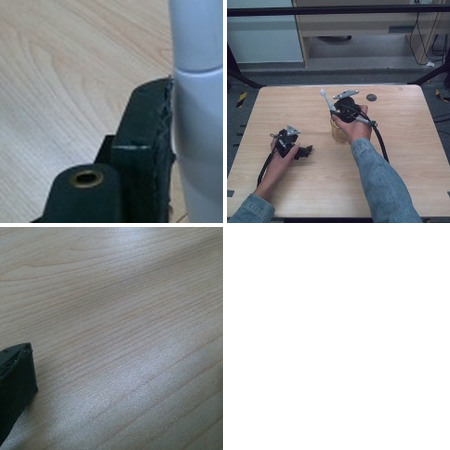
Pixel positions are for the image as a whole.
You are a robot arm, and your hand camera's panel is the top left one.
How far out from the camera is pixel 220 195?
0.10m

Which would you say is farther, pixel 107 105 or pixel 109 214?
pixel 107 105

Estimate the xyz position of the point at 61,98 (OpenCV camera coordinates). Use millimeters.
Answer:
(-31, -9, 276)

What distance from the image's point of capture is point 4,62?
0.30 meters

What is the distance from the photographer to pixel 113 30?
0.980 ft

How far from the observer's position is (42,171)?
252 mm

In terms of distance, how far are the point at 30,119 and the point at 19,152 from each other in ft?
0.07

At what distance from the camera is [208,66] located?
8.2 cm

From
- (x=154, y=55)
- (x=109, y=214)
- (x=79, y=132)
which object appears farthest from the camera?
(x=154, y=55)

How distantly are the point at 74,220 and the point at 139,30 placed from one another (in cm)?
24.5

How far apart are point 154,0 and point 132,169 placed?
0.26 meters

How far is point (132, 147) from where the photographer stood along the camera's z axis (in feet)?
0.24

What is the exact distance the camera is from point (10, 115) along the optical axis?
0.28 metres

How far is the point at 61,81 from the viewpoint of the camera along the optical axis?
0.926 ft

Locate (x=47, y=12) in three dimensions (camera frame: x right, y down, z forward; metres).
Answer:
(-0.046, -0.075, 0.317)

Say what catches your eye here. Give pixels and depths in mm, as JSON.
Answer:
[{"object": "white electric toothbrush", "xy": [203, 94], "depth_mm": 85}]

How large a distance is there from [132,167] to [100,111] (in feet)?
0.63
